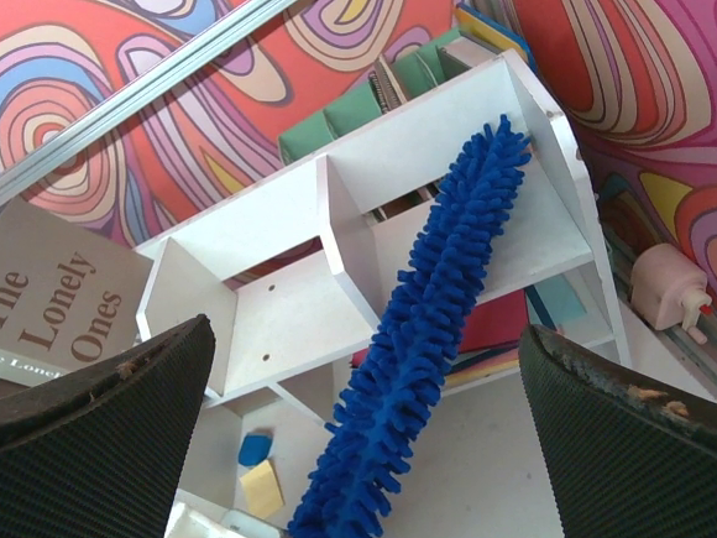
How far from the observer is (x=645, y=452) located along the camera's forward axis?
8.0 centimetres

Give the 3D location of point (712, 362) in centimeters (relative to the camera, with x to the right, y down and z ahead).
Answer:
(39.4, 10.5, 52.9)

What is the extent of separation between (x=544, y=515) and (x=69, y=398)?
542 mm

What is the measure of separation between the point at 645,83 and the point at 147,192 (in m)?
0.697

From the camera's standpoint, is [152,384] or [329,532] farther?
[329,532]

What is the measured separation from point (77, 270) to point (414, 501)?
0.451 metres

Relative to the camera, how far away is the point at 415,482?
59.6 cm

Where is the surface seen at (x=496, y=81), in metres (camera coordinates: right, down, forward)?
(0.119, -0.162, 0.419)

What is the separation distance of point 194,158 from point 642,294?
0.660 m

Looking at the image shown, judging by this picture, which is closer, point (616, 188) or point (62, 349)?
point (62, 349)

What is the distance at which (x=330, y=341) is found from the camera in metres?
0.463

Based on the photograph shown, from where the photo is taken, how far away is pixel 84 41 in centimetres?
64.2

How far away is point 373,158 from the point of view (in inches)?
18.31

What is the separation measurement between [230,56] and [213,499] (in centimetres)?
61.7

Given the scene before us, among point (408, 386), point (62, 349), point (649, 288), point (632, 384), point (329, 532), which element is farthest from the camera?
point (649, 288)

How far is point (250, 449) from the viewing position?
0.736 meters

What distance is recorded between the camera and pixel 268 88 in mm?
725

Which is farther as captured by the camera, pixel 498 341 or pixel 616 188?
pixel 616 188

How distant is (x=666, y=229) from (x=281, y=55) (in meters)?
0.551

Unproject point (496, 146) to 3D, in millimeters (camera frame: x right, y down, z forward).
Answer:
(120, -106, 424)

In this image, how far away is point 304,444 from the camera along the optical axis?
0.713 metres

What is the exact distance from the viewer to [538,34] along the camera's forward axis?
592 millimetres

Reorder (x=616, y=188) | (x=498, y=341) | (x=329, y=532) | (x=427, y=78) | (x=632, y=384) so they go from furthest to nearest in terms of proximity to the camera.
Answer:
(x=427, y=78) > (x=616, y=188) > (x=498, y=341) > (x=329, y=532) > (x=632, y=384)
